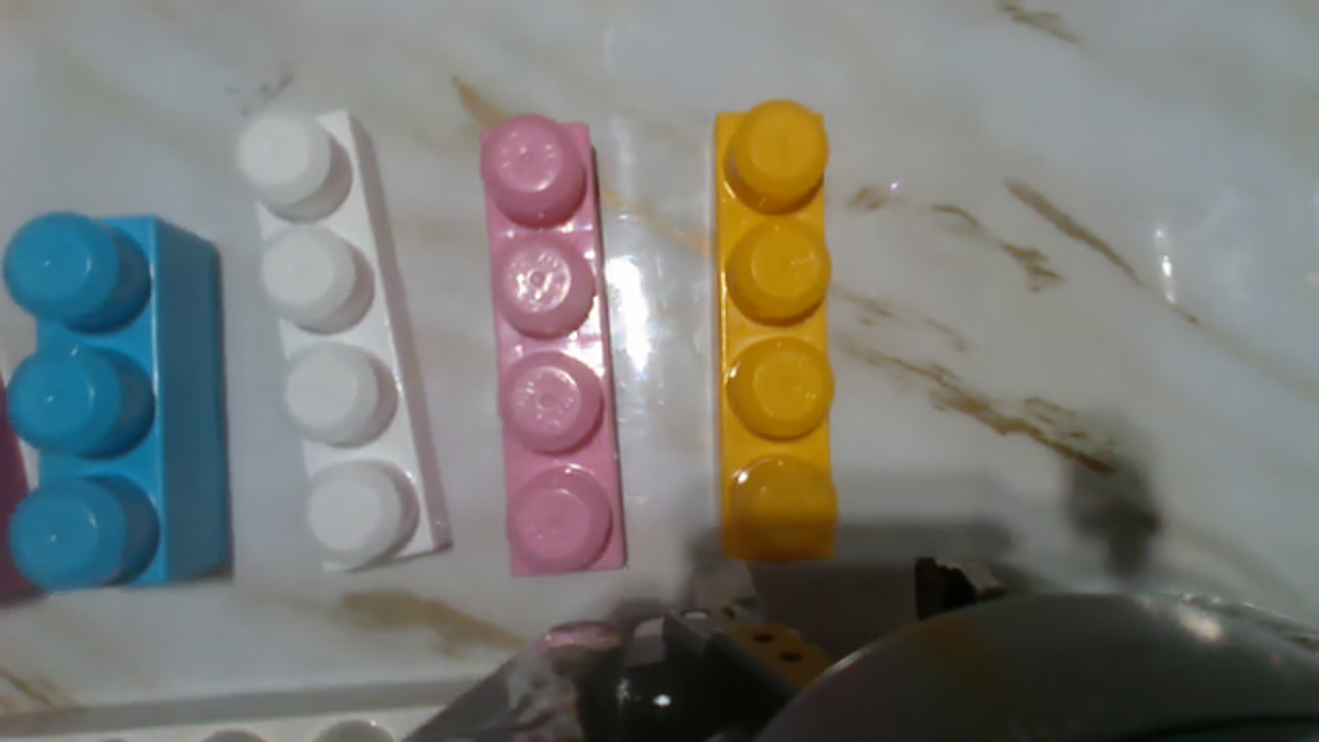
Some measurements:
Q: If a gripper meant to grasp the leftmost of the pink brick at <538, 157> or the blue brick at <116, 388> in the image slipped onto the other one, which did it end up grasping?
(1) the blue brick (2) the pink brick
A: (2) the pink brick
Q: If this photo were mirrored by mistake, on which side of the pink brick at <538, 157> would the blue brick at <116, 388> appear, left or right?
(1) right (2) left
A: (1) right
